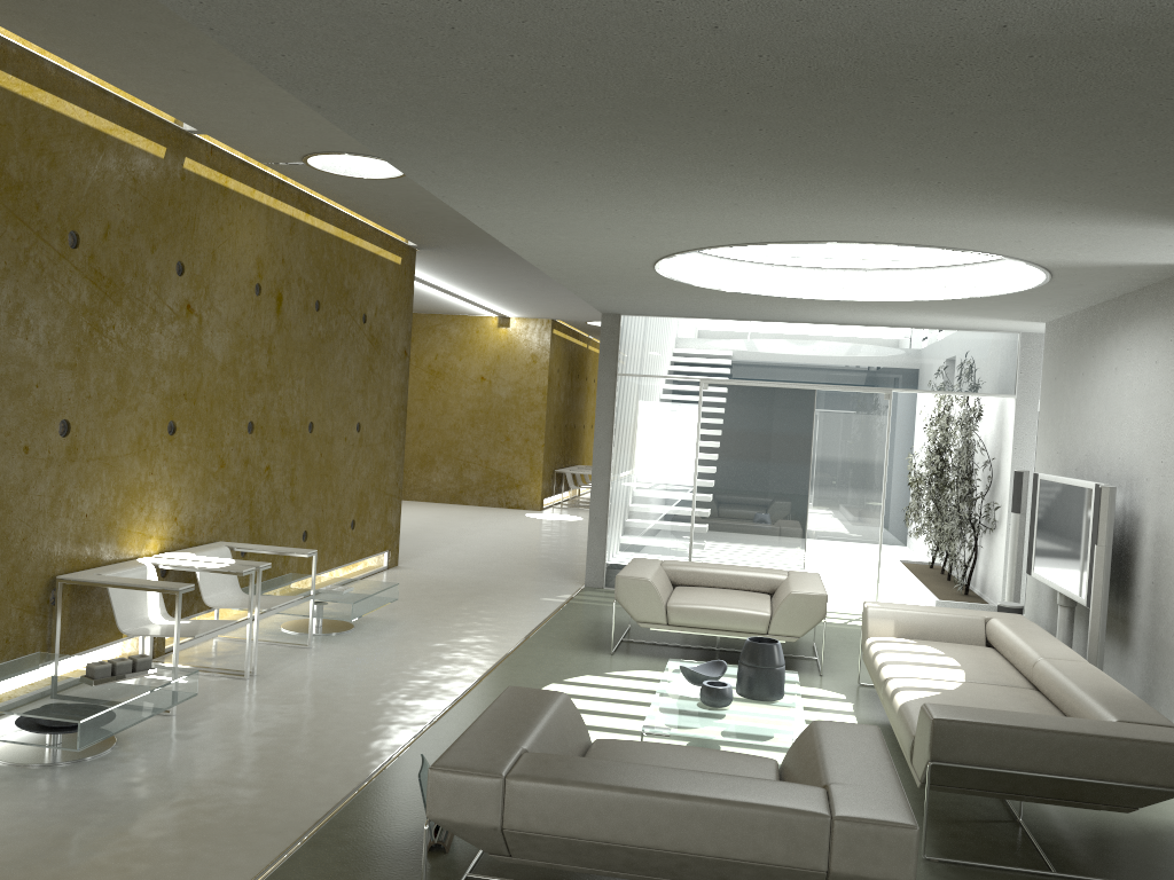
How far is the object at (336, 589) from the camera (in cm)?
736.6
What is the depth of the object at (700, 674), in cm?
578.0
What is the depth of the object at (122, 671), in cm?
485.4
